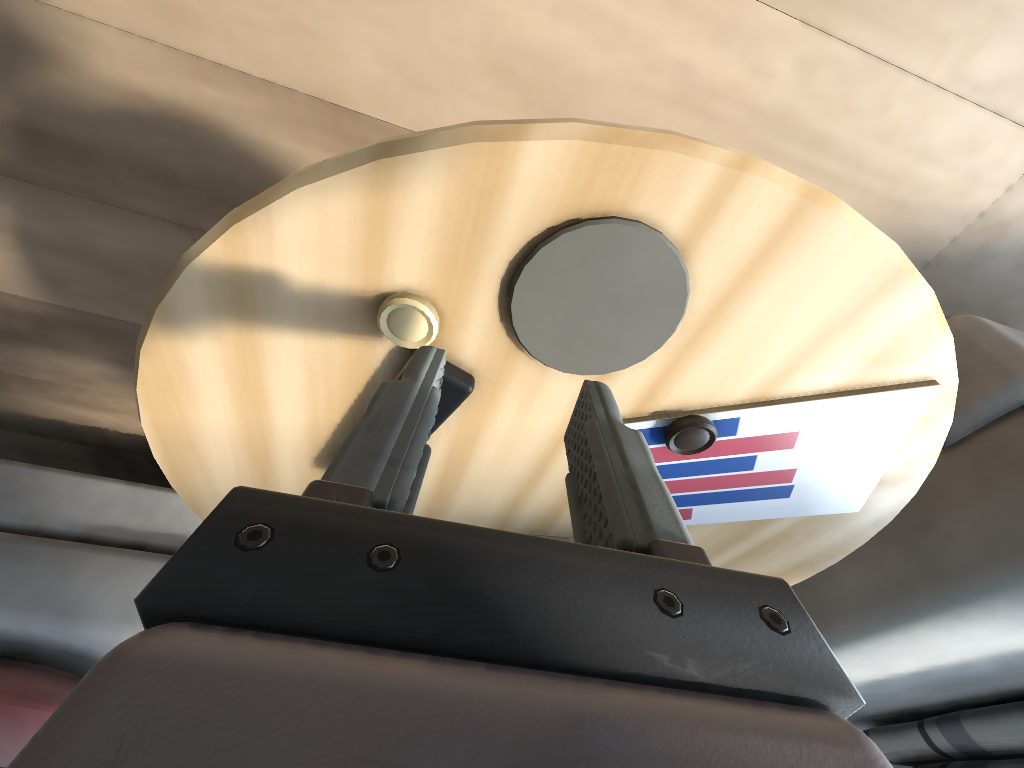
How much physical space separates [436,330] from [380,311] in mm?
30

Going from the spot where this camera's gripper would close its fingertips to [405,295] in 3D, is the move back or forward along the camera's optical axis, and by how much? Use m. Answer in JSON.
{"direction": "forward", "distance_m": 0.048}

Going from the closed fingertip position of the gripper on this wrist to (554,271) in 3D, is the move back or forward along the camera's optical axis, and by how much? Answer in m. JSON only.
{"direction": "forward", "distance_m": 0.035}

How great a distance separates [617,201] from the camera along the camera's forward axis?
17.3 centimetres

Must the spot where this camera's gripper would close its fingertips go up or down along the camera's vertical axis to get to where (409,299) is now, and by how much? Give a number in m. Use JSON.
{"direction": "up", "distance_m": 0.047}

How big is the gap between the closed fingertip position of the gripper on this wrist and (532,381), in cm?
9.2

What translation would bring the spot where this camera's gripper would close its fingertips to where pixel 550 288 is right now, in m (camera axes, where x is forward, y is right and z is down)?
(0.041, 0.020, -0.051)

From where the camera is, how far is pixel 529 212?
0.177 m

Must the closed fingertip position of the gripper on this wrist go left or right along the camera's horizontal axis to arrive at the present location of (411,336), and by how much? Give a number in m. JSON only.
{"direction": "left", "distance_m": 0.052}

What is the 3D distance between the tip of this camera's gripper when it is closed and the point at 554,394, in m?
0.101

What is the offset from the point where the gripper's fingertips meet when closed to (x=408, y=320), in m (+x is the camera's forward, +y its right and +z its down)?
(0.054, -0.052, -0.037)

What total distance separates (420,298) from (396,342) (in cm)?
2.9

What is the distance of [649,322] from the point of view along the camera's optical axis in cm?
20.6

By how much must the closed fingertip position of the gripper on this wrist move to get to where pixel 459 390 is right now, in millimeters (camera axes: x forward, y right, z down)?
(77, -29, -1)

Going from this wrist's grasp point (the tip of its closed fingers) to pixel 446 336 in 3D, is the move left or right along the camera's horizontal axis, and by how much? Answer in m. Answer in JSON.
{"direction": "left", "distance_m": 0.035}

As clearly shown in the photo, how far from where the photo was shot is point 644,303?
199 mm

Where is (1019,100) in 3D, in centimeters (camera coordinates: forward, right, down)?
(47.1, 59.7, -33.3)

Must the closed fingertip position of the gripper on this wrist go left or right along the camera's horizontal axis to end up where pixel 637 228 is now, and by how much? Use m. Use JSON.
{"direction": "right", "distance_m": 0.056}

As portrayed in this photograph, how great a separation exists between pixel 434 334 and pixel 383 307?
2.9cm

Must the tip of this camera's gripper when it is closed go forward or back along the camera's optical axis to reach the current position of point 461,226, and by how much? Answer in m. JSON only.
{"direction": "forward", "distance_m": 0.029}
